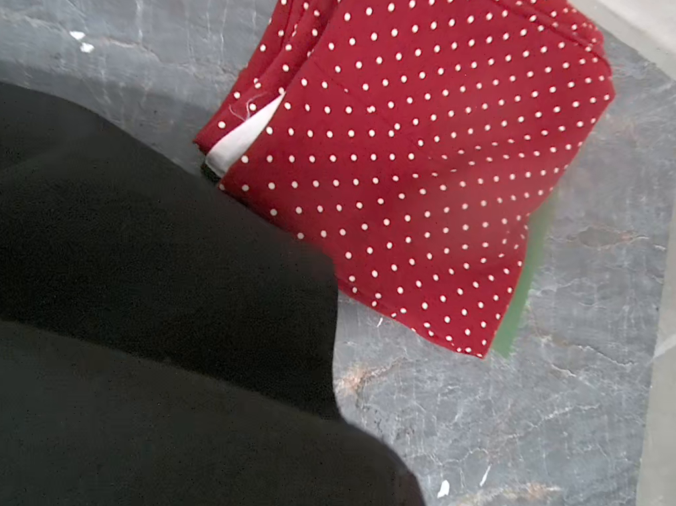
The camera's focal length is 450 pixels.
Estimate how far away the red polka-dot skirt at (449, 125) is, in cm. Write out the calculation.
Real size ≈ 19.2 cm
Endpoints: (268, 26), (555, 183)
Size in pixels = √((555 - 268)² + (183 - 26)²) = 327 px
Depth = focal length · real size / size in pixels = 450 · 19.2 / 327 = 26.4 cm
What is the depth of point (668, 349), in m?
0.44
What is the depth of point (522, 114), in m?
0.28
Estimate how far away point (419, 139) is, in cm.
25.2
